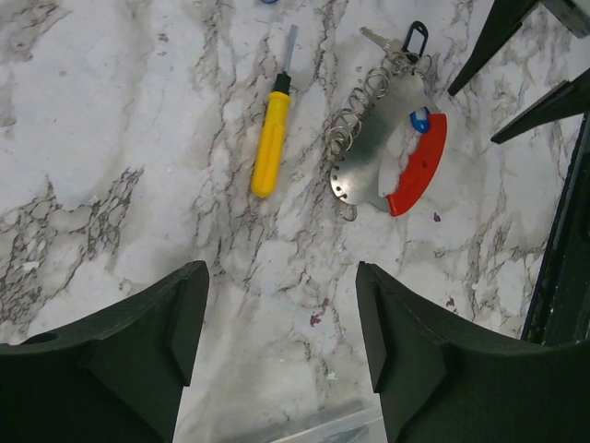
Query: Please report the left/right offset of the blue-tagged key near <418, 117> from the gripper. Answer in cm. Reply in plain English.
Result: The lateral move that lines the hand up with the blue-tagged key near <418, 117> is 12.2 cm to the right.
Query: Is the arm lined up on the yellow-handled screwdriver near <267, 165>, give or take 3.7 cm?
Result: no
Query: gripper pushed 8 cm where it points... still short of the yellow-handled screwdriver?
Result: yes
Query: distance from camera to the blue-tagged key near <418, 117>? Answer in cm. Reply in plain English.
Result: The blue-tagged key near <418, 117> appears at a camera distance of 34.3 cm.
